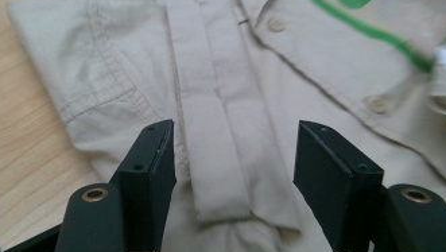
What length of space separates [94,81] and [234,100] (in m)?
0.074

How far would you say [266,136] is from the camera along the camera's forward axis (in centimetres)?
14.6

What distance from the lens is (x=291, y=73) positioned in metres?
0.183

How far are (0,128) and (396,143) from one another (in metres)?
0.208

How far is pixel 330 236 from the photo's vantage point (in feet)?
0.258

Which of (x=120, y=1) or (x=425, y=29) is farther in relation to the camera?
(x=425, y=29)

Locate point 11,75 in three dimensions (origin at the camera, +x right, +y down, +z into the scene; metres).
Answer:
(-0.116, -0.027, 0.154)

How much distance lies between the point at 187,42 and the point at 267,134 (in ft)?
0.243

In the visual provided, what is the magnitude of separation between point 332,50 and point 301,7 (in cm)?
4.3

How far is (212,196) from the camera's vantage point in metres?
0.114

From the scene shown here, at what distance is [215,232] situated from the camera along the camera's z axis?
0.359ft

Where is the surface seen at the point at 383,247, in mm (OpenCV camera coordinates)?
(36, 28, 68)

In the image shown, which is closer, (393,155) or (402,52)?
(393,155)

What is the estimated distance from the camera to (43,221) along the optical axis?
0.391ft

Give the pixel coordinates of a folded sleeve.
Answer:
(120, 66)

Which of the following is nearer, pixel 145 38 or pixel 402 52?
pixel 145 38

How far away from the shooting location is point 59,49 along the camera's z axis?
0.510 ft

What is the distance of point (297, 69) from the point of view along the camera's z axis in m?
0.184
